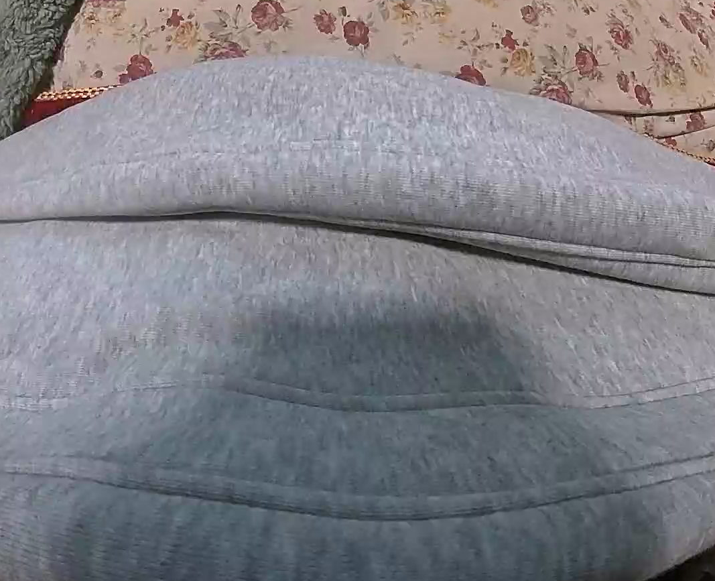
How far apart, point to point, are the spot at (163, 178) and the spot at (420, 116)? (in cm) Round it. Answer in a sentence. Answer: A straight line from the spot at (163, 178) to the spot at (420, 116) would be 10 cm long.
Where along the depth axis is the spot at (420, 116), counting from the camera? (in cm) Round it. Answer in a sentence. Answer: The spot at (420, 116) lies at roughly 15 cm from the camera.
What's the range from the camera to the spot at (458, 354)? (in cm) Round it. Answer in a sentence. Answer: The camera sees the spot at (458, 354) at a depth of 12 cm.
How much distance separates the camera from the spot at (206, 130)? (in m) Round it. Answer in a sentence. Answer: The range from the camera to the spot at (206, 130) is 0.15 m.
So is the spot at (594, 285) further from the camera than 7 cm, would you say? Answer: yes
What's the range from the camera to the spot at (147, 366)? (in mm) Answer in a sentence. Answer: From where the picture was taken, the spot at (147, 366) is about 106 mm away.
